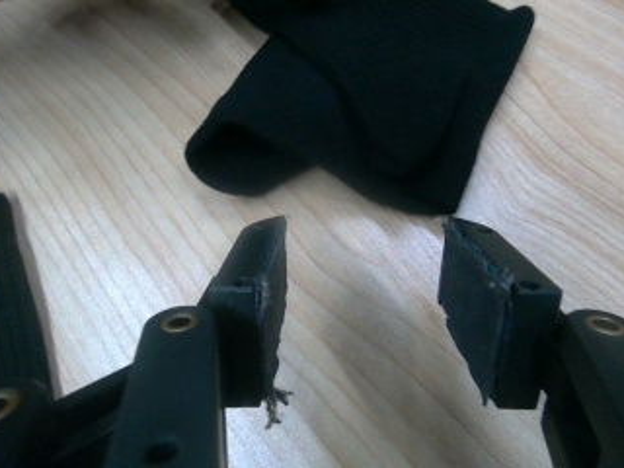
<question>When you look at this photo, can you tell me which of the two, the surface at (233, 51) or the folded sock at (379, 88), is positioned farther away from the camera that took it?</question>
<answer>The surface at (233, 51)</answer>
